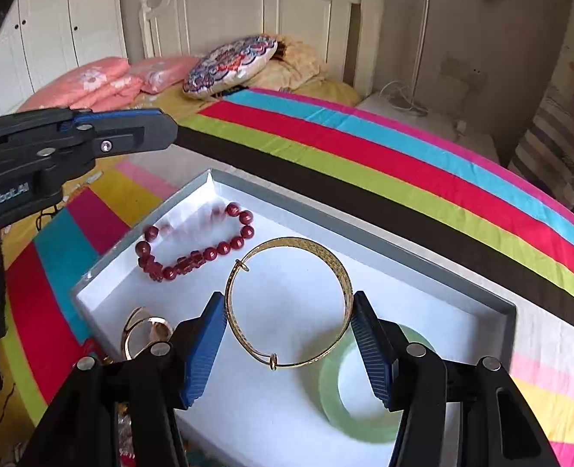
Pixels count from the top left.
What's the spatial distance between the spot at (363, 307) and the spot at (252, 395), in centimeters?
9.6 cm.
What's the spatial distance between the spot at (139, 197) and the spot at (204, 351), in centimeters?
24.5 cm.
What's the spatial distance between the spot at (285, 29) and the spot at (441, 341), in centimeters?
123.5 cm.
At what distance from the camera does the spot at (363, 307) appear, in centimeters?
10.3 cm.
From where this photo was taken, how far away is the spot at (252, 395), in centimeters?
14.2 cm.
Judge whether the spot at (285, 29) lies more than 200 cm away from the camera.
Nope.
